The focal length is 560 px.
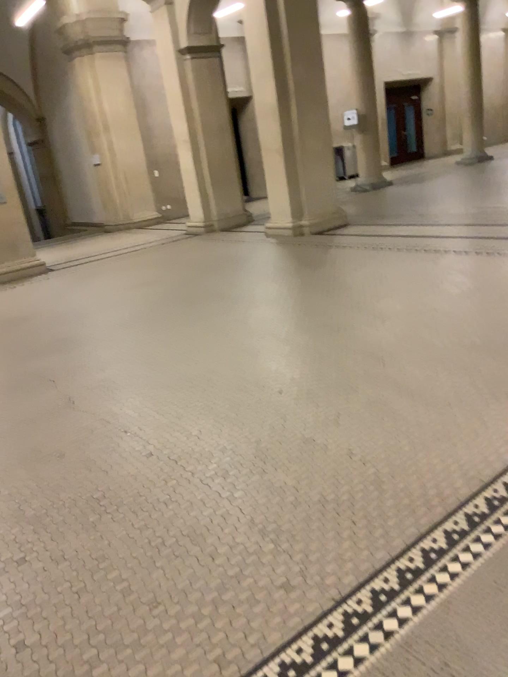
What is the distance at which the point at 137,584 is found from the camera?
77.0 inches

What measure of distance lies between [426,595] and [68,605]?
118 cm

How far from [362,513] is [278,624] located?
58cm

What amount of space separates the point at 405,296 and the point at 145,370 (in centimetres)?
222

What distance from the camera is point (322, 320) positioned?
439 cm

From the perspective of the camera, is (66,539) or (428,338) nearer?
(66,539)

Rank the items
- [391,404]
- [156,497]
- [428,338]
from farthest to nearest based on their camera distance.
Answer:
[428,338], [391,404], [156,497]

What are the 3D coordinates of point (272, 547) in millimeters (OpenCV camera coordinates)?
(71, 781, 2023)

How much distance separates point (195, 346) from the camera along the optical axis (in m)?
4.27

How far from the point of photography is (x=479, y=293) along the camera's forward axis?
4.43 m

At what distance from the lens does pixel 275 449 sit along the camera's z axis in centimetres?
267

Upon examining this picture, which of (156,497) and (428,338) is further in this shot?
(428,338)

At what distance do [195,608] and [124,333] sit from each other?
3.33 meters

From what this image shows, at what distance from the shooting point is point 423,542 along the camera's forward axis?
1.93 metres

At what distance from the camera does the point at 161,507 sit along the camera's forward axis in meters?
2.36

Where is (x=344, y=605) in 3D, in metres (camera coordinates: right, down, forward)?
(0.28, 0.84, 1.72)

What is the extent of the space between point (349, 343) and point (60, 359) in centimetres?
230

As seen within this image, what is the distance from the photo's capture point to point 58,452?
2996mm

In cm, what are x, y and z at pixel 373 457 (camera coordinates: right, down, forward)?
(53, 56, 247)

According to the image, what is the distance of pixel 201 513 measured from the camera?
2.29 m

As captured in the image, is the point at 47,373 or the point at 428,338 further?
the point at 47,373

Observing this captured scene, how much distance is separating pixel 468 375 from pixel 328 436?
943 millimetres

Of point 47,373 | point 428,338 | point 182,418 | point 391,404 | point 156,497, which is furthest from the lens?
point 47,373
